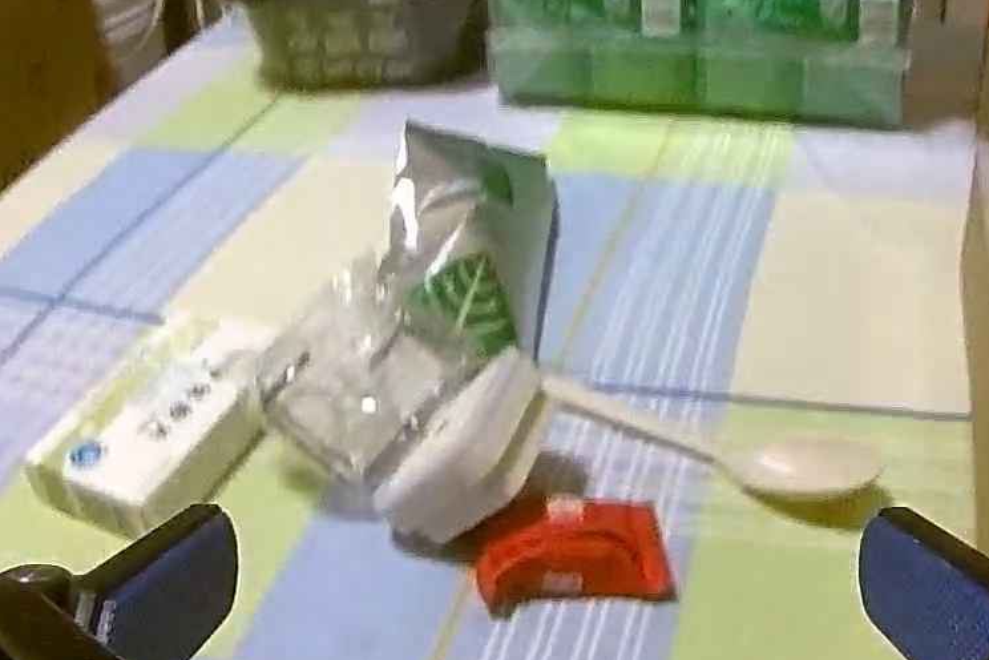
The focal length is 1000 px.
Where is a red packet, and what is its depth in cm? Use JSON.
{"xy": [572, 555], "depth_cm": 32.0}
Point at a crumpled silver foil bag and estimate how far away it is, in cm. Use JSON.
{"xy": [467, 237], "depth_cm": 43.4}
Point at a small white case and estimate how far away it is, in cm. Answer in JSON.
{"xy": [467, 449], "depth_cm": 31.7}
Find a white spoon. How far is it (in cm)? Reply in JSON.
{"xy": [806, 467], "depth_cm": 35.6}
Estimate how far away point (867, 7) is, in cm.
53.3
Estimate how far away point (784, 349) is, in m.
0.425
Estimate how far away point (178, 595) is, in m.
0.105
